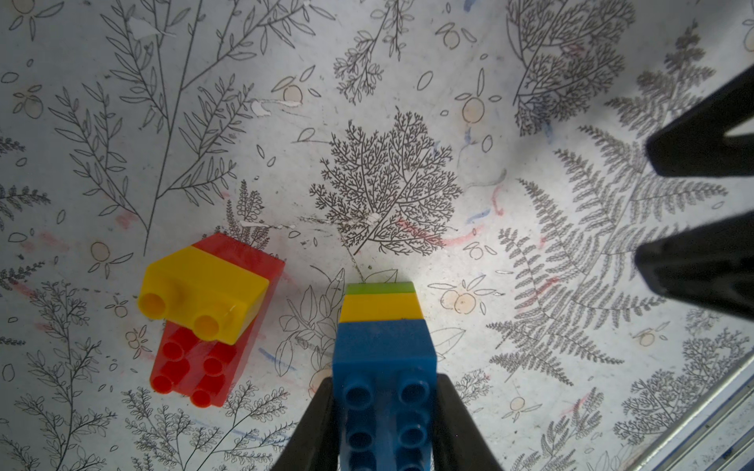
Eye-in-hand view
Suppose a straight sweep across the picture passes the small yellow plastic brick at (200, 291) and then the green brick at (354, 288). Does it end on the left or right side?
right

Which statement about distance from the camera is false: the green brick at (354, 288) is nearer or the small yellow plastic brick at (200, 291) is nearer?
the green brick is nearer

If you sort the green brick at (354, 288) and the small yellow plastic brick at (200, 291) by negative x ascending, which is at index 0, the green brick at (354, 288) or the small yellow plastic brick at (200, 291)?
the green brick

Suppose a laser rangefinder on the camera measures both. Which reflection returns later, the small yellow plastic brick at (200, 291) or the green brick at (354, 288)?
the green brick

